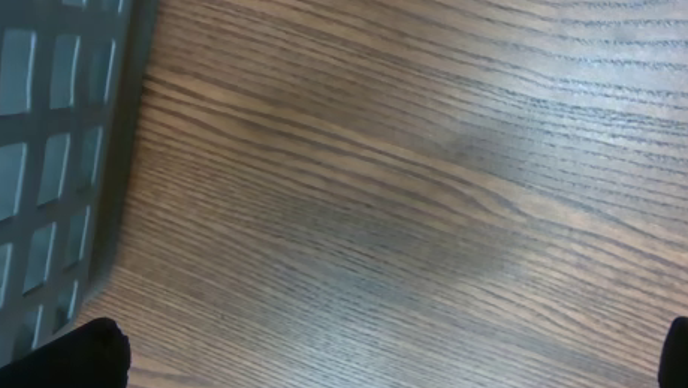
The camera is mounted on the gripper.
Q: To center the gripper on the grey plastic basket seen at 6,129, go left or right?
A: Hmm, left.
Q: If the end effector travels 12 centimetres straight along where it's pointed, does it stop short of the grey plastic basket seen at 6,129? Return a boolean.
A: False
